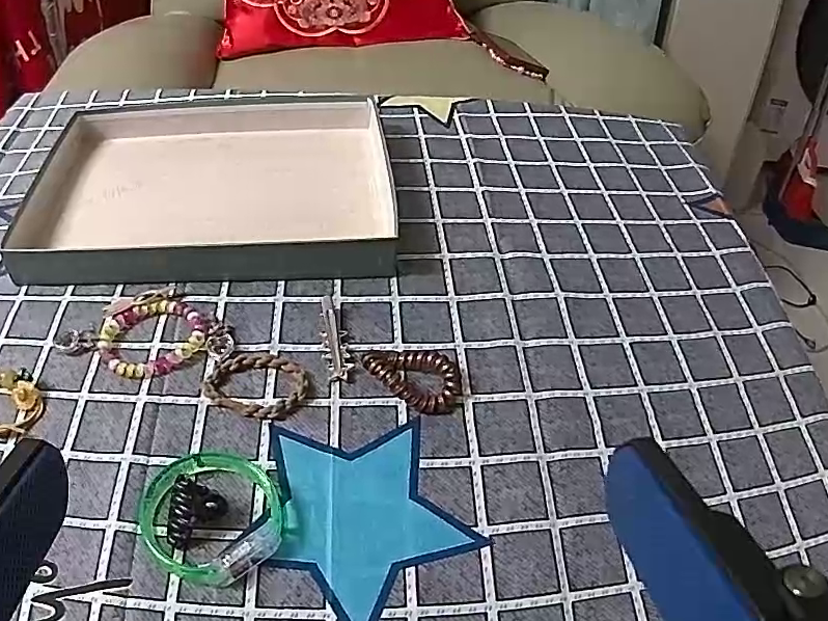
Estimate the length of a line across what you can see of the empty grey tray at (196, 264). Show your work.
Physical size: about 29.8 cm
Opposite edges: (27, 195), (393, 186)
Apparent size = sqrt((393 - 27)^2 + (195 - 186)^2) = 366 px
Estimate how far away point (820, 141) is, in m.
1.514
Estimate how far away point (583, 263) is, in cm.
45.0
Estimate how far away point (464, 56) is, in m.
0.914
